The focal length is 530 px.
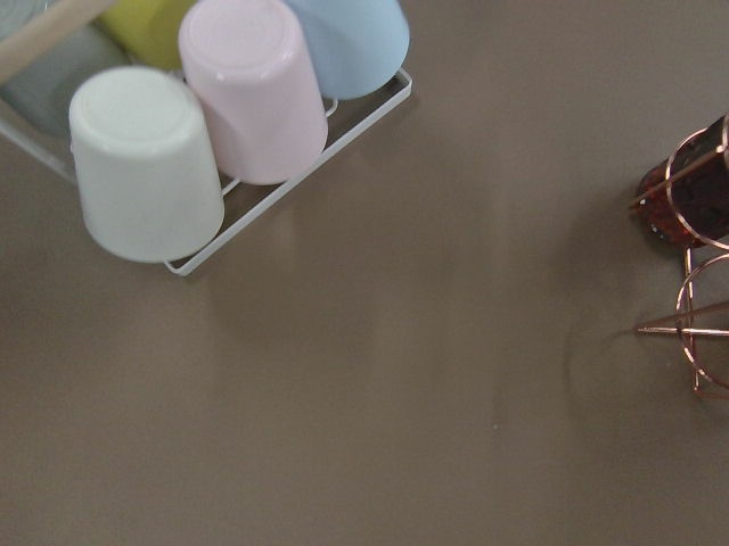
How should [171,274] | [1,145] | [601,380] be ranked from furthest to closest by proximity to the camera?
[1,145]
[171,274]
[601,380]

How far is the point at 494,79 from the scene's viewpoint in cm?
46.4

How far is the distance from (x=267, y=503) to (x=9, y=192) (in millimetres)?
333

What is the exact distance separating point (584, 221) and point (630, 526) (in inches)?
8.90

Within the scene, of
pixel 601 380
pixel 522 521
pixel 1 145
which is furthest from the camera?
pixel 1 145

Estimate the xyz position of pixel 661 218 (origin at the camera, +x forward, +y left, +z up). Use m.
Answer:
(0.404, -0.226, 0.044)

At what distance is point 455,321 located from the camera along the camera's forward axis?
16.04 inches

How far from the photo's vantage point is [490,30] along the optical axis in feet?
1.56

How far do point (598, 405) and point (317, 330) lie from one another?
216mm

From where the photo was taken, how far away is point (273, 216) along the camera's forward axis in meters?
0.43

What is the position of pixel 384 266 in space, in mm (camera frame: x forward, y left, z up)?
(421, -15, 7)

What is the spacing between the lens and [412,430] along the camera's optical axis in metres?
0.39

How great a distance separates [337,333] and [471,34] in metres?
0.29

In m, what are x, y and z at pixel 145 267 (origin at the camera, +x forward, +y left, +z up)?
(0.425, 0.176, 0.007)

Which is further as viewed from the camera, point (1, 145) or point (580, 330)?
point (1, 145)

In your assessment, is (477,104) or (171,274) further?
(477,104)

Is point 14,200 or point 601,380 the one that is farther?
point 14,200

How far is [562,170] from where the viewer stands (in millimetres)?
438

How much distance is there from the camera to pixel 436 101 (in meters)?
0.46

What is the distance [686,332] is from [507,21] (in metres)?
0.31

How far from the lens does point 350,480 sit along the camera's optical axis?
0.38 metres

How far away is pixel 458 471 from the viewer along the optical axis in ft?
1.24

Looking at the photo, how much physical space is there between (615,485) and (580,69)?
0.34 m
